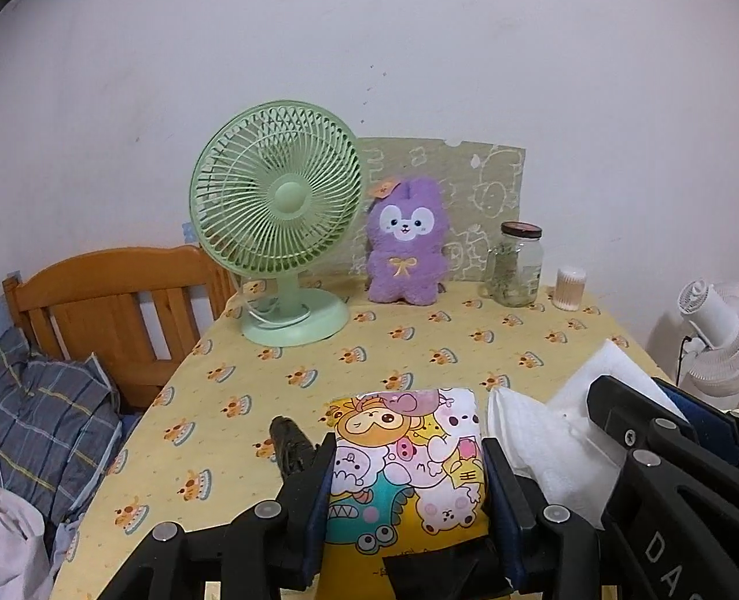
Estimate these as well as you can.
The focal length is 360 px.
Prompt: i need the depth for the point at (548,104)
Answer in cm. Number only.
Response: 54.5

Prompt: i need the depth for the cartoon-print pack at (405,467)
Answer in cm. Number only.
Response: 9.1

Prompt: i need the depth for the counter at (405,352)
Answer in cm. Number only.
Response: 46.9

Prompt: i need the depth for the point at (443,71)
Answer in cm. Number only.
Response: 54.3

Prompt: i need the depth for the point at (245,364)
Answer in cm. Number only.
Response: 45.5

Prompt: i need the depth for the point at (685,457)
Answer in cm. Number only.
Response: 5.3

